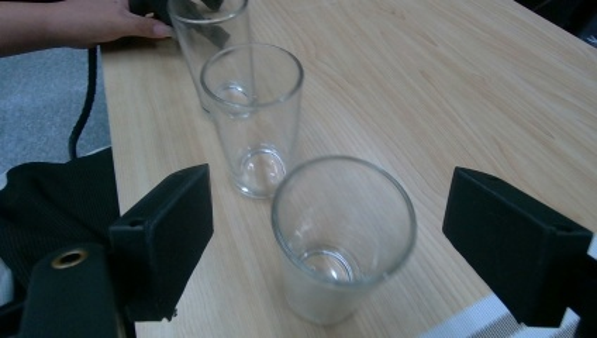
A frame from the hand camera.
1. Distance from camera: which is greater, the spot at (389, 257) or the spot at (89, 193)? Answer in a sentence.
Measured from the camera, the farther of the spot at (389, 257) and the spot at (89, 193) is the spot at (89, 193).
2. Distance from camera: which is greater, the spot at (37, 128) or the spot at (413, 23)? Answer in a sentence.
Measured from the camera, the farther of the spot at (37, 128) and the spot at (413, 23) is the spot at (37, 128).
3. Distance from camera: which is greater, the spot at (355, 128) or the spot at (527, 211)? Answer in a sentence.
Measured from the camera, the farther of the spot at (355, 128) and the spot at (527, 211) is the spot at (355, 128).
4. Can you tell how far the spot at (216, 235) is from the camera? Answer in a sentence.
The range from the camera to the spot at (216, 235) is 24.2 centimetres.
